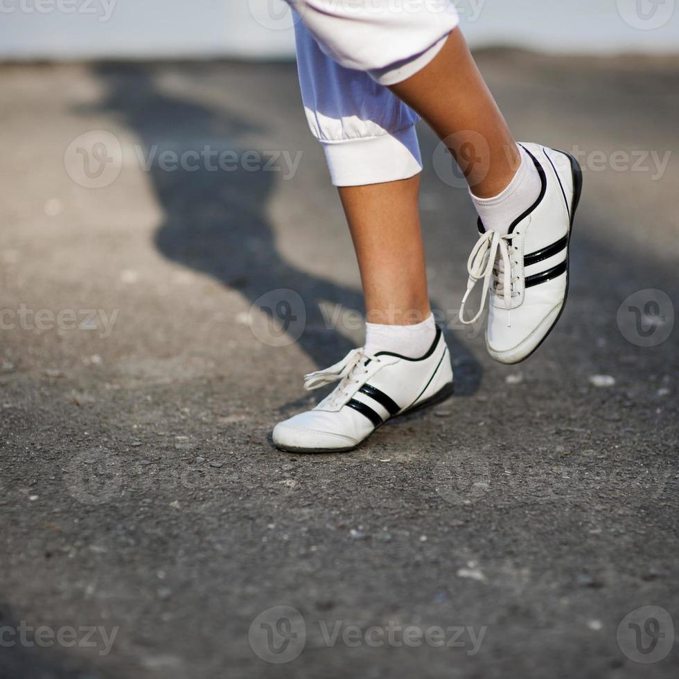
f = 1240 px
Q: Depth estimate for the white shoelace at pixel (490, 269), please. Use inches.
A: It's about 54.8 inches away.
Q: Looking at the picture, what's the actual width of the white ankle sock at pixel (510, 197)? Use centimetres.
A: Around 8.8 centimetres, I'd say.
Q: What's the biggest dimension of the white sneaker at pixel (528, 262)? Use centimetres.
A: Roughly 24.3 centimetres.
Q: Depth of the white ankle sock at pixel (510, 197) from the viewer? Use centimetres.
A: I'd say 136.2 centimetres.
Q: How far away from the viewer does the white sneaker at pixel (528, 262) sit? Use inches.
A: 54.5 inches.
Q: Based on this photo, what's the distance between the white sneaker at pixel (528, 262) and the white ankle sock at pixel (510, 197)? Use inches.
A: About 3.0 inches, straight-line.
